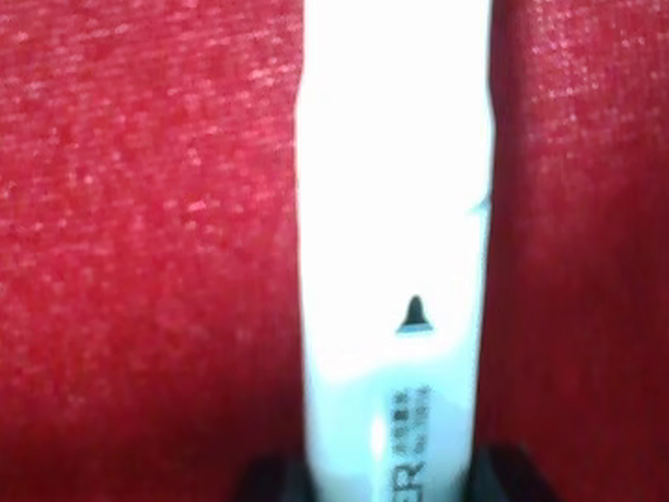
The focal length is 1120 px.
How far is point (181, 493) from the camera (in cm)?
11.0
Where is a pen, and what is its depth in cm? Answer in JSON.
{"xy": [400, 179], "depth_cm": 9.2}
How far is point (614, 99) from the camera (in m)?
0.105
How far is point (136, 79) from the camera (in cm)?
10.1
